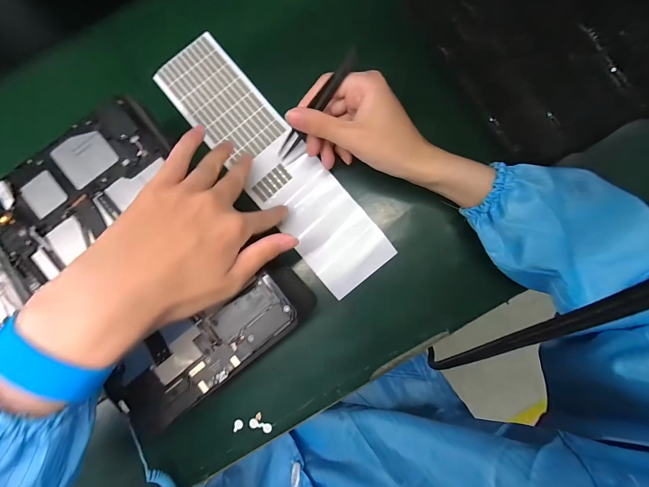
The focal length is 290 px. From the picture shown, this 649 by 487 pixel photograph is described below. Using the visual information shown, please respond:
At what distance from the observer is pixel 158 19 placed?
352 mm

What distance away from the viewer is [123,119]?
238 mm

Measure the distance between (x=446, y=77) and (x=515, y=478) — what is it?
0.374m

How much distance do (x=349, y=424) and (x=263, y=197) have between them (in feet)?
0.790

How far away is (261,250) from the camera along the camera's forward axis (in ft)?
0.694

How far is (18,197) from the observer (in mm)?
233

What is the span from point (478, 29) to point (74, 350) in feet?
1.424

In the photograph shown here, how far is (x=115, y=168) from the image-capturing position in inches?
9.42

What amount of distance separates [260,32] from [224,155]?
0.229 metres

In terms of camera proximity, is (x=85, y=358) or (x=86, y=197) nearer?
(x=85, y=358)

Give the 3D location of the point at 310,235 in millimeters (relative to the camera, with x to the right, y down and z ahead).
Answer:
(-15, -8, 303)

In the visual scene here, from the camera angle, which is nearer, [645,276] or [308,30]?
[645,276]

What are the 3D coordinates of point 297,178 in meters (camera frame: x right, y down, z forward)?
(-0.029, -0.069, 0.304)

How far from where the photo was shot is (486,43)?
11.96 inches

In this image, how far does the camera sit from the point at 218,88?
32.2cm

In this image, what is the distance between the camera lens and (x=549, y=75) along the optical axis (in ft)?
0.935

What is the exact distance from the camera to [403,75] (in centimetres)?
36.5

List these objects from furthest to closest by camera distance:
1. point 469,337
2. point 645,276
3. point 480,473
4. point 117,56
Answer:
point 469,337 > point 117,56 > point 645,276 > point 480,473

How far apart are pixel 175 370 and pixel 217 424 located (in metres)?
0.116

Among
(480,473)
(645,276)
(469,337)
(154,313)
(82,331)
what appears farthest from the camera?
(469,337)

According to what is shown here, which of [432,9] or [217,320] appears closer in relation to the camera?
[217,320]

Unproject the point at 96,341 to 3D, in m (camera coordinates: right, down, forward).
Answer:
(-0.116, 0.050, 0.145)

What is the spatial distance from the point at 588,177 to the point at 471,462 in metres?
0.255
